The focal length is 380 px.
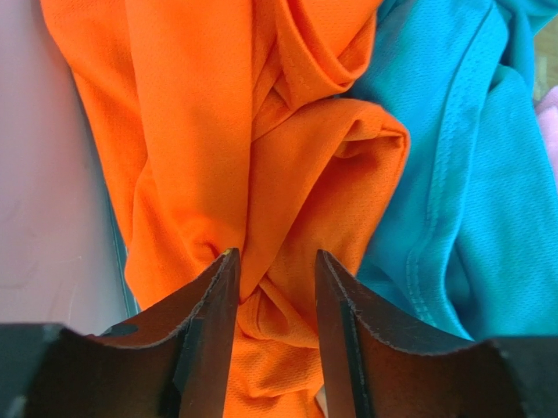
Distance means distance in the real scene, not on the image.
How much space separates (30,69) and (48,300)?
9.5 cm

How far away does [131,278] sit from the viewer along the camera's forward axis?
18.6 cm

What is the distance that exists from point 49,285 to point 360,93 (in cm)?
15.1

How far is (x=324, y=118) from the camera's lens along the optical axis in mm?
135

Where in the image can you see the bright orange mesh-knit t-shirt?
(207, 130)

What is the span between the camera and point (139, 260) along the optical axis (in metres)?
0.185

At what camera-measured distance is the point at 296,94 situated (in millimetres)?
137

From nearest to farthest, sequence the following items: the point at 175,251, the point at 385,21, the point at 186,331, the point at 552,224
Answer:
the point at 186,331, the point at 552,224, the point at 385,21, the point at 175,251

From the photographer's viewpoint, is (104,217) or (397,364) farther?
(104,217)

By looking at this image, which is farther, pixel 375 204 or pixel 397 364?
pixel 375 204

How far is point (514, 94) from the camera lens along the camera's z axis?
0.480 ft

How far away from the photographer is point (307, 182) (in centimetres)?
14.0

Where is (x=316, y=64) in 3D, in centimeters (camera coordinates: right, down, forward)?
(1.2, -4.8, 12.5)

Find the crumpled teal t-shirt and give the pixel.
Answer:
(460, 217)

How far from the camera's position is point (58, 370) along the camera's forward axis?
0.108 ft

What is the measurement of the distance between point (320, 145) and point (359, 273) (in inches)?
2.18

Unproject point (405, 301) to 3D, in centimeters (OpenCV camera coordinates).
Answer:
(4.9, 3.6, 14.5)

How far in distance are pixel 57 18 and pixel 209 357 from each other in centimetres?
13.9

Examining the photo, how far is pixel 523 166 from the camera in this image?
0.455ft
